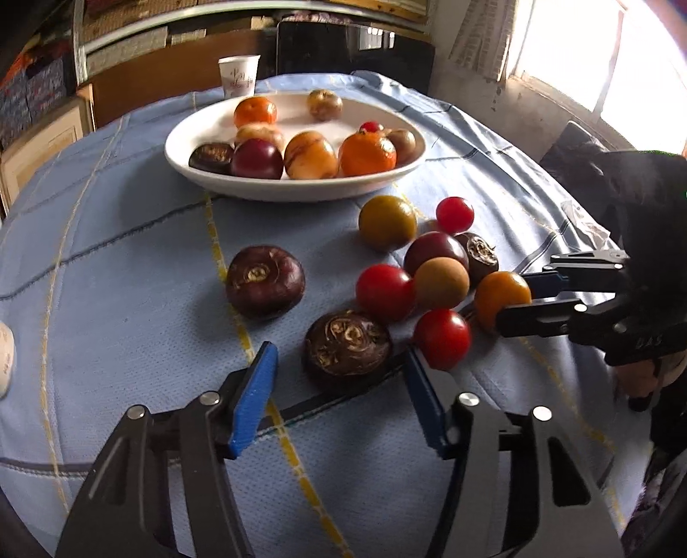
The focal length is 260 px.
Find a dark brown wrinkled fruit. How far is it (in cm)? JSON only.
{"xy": [265, 280], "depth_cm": 12.7}
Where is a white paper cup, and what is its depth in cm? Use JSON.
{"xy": [237, 70], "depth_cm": 30.3}
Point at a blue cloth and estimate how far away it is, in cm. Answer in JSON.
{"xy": [113, 301], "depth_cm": 12.3}
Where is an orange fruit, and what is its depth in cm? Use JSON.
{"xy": [502, 289], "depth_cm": 12.8}
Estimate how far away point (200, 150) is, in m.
0.17
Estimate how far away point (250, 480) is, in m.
0.09
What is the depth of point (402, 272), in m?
0.13
